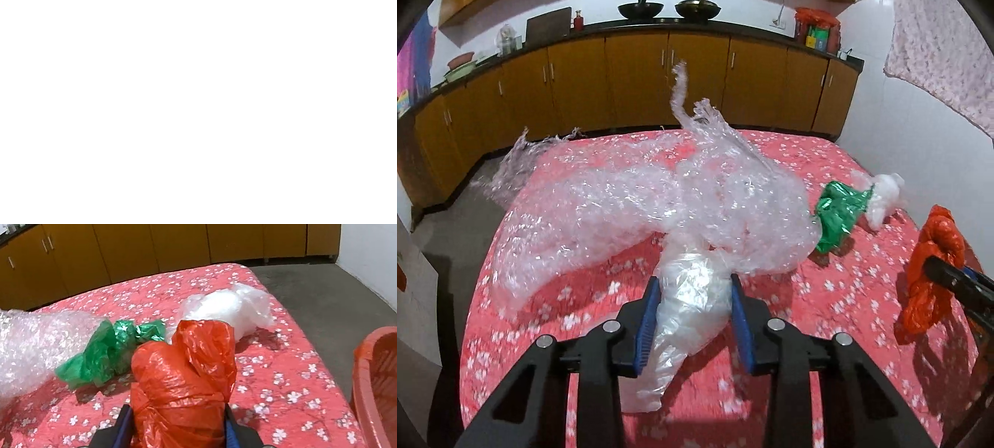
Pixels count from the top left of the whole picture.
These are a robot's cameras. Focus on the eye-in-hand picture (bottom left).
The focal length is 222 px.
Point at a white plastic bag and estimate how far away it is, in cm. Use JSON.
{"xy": [232, 307], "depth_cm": 19.5}
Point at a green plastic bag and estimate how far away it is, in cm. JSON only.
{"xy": [110, 351], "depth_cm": 19.7}
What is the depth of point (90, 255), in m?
1.374
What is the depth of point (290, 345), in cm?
20.6
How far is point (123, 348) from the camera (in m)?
0.204
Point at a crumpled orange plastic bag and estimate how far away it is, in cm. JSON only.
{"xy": [182, 395], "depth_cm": 9.2}
